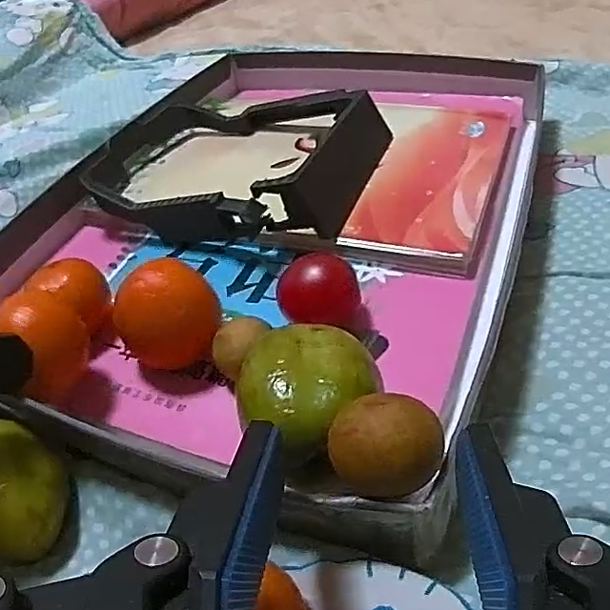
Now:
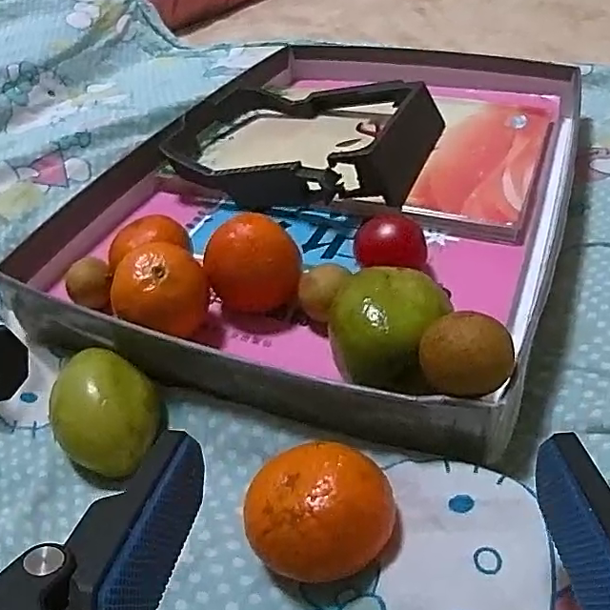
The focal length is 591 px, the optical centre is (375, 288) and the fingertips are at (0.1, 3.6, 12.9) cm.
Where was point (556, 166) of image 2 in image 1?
[516, 179]
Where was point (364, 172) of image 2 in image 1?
[291, 203]
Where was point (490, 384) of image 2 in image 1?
[411, 485]
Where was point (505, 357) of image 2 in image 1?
[428, 452]
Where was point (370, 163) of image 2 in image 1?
[296, 192]
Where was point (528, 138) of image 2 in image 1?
[485, 148]
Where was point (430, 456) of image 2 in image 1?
[351, 553]
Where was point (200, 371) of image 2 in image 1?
[102, 449]
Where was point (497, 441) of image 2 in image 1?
[426, 541]
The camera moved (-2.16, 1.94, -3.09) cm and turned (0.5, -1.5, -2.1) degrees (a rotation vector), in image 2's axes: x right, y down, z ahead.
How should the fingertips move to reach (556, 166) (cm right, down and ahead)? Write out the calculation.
Same point in image 1: (516, 179)
Lens distortion: too large to triangulate
Depth: about 30.1 cm
Right of the camera: about 9.6 cm
Down from the camera: about -6.5 cm
From the fingertips = (right, down, depth) - fingertips = (9.6, -6.5, 30.1) - (0.1, 3.6, 12.9) = (9.5, -10.1, 17.2) cm
Between the fingers? no
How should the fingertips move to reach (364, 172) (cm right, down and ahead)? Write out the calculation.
Same point in image 1: (291, 203)
Lens distortion: small
Corrected for the turn = (291, 203) rotated by (-0.5, 1.5, 2.1) degrees = (310, 206)
Disparity in x = 310 - 364 = -54 px
Pixels from centre = 310 - 375 = -65 px
Depth = (focal length * move right - pixels from centre * move ahead) / disparity = (591 * (-2.16) - (-65) * (-3.09)) / (-54) = (-1276.56 - 200.85) / (-54) = -1477.41 / (-54) = 27.4 cm
Right of the camera = (x - centre x) * depth / focal length = (364 - 375) * 27.4 / 591 = -0.5 cm
Down from the camera = (y - centre y) * depth / focal length = (172 - 288) * 27.4 / 591 = -5.4 cm
From the fingertips = (right, down, depth) - fingertips = (-0.5, -5.4, 27.4) - (0.1, 3.6, 12.9) = (-0.6, -9.0, 14.5) cm
Between the fingers? no
